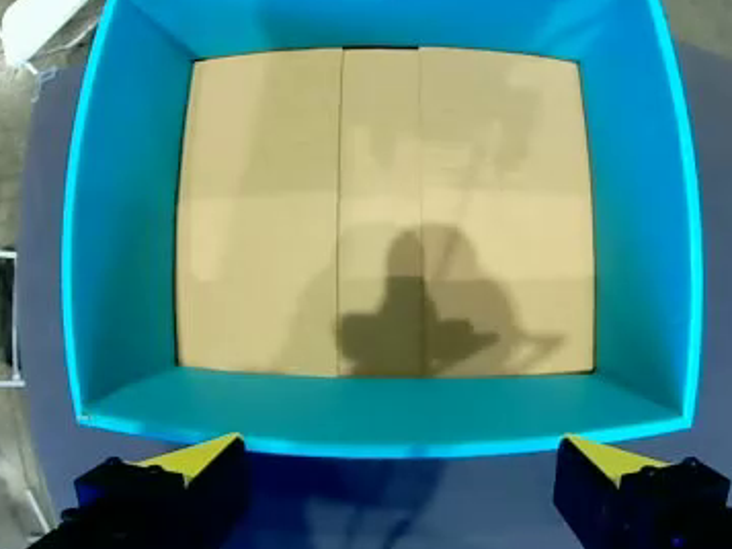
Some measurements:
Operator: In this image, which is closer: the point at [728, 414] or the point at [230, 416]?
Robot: The point at [230, 416].
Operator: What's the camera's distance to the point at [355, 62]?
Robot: 34.0cm.
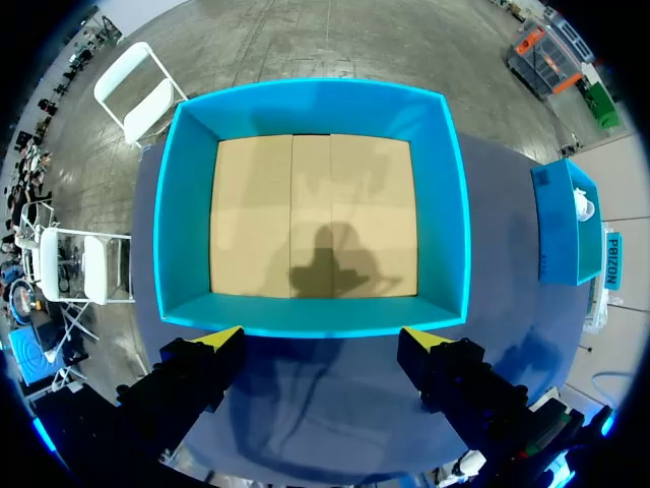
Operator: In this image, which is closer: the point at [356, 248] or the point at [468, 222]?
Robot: The point at [468, 222].
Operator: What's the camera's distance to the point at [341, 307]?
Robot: 28.6cm.
